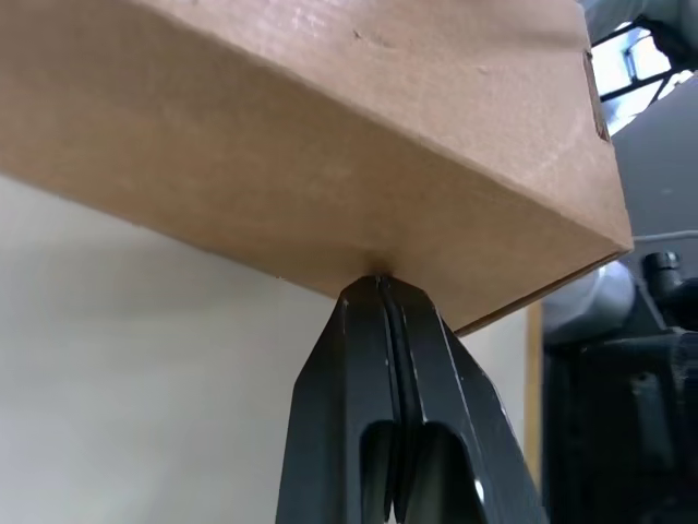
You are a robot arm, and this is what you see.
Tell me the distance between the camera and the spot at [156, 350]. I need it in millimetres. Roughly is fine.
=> 85 mm
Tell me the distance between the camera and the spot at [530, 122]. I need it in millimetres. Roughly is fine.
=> 82 mm
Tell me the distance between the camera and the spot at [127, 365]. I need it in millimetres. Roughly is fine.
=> 83 mm
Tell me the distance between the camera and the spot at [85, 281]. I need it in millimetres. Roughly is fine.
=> 84 mm
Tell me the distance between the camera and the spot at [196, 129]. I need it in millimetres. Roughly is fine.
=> 62 mm
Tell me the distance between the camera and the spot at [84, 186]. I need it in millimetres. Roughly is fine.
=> 83 mm
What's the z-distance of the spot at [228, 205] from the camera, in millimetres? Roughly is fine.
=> 80 mm
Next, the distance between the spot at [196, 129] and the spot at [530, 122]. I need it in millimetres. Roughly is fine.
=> 61 mm
